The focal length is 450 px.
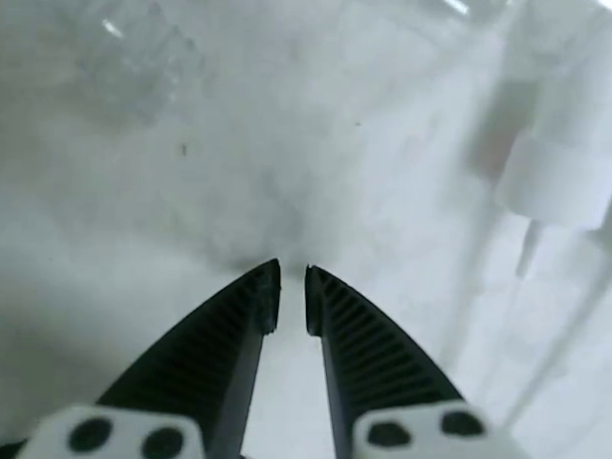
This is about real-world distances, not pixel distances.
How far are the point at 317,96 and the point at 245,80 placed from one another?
0.018m

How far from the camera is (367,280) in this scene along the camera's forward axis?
0.133m

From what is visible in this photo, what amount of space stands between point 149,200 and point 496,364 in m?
0.118

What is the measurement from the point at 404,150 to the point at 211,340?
0.222 ft

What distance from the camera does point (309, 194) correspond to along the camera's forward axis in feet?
0.403

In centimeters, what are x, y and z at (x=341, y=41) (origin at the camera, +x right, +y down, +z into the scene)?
(0.8, -4.5, 10.8)

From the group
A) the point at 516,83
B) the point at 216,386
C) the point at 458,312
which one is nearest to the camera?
the point at 216,386

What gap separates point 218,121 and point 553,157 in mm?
80

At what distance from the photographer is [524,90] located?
0.111 metres

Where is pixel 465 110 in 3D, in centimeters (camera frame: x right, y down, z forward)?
(4.0, -3.0, 11.3)

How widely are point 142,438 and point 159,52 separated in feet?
0.281

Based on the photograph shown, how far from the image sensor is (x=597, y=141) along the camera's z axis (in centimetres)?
9.8

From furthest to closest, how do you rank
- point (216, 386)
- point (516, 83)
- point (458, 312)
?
point (458, 312)
point (516, 83)
point (216, 386)

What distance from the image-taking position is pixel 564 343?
0.460 feet

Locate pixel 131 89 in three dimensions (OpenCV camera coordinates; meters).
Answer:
(-0.043, -0.035, 0.113)

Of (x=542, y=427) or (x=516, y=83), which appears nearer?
(x=516, y=83)

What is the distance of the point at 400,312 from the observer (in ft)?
0.449

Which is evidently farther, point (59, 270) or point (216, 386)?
point (59, 270)

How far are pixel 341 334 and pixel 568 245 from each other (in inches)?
2.91

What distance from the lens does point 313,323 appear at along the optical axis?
4.63 inches

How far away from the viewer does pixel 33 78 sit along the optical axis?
113 millimetres

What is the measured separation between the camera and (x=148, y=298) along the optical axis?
137 mm
